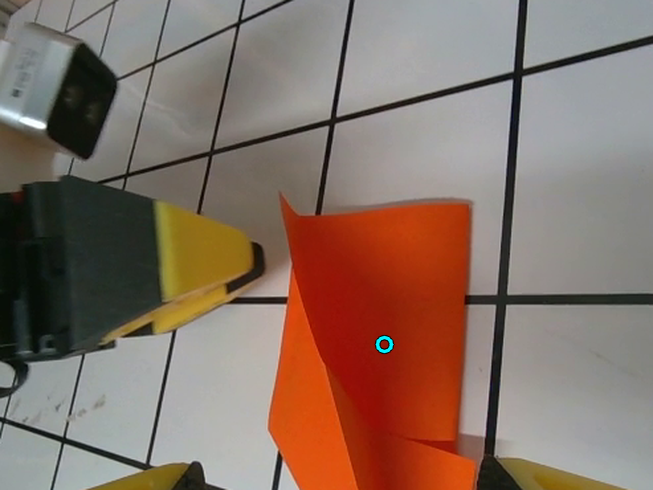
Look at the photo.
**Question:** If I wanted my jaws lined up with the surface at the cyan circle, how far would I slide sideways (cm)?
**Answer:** The side offset from the fingertips to the surface at the cyan circle works out to 2.1 cm to the right.

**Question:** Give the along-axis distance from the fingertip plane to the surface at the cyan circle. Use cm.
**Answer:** To be level with the surface at the cyan circle, the gripper must still advance 12.4 cm.

